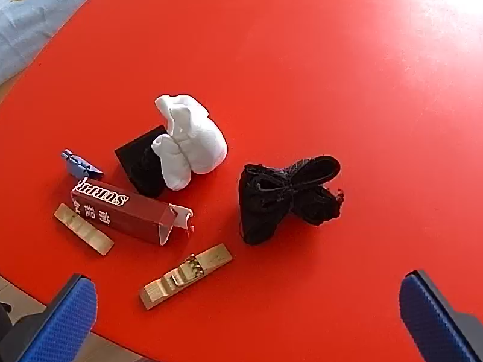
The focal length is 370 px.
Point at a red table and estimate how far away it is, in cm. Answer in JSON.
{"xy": [366, 36], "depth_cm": 30.8}
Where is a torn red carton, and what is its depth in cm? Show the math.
Location: (125, 208)
Opposite edges: (123, 233), (136, 193)
Span in the image = √((136 - 123)² + (233 - 193)²) = 42 px
Actual span ≈ 2.8 cm
Depth = focal length × actual span / span in the image = 370 × 2.8 / 42 = 24.7 cm
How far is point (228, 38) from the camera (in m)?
0.332
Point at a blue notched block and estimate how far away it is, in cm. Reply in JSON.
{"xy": [80, 164], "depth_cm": 25.1}
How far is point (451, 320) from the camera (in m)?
0.079
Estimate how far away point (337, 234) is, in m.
0.214
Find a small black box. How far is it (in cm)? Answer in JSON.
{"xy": [140, 160], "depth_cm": 24.1}
